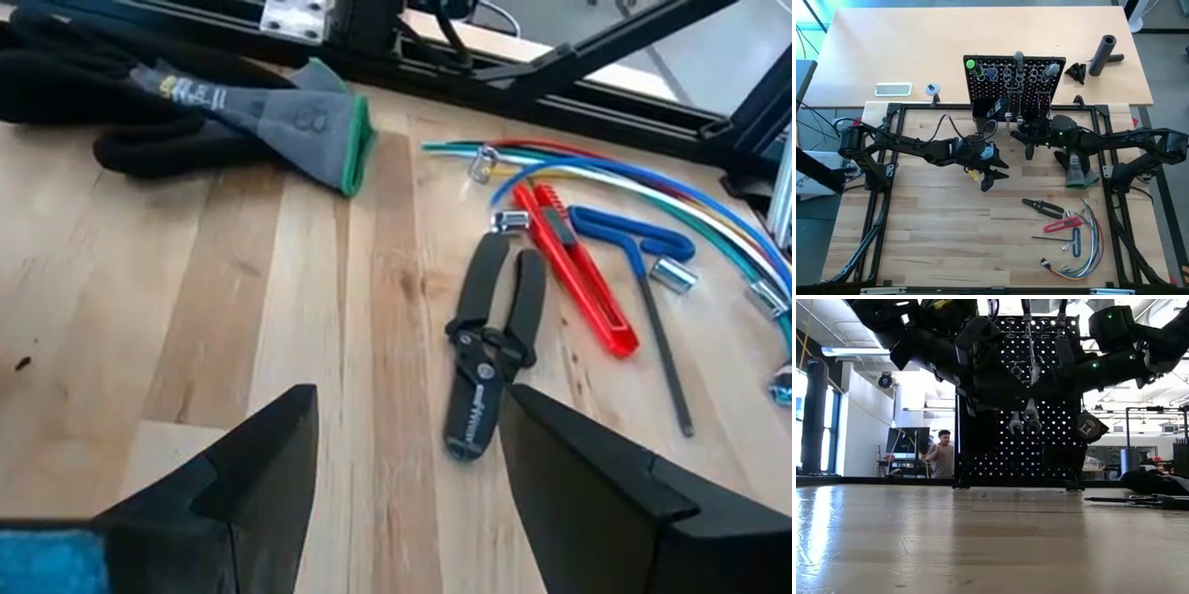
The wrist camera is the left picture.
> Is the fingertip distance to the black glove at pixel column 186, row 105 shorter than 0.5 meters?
yes
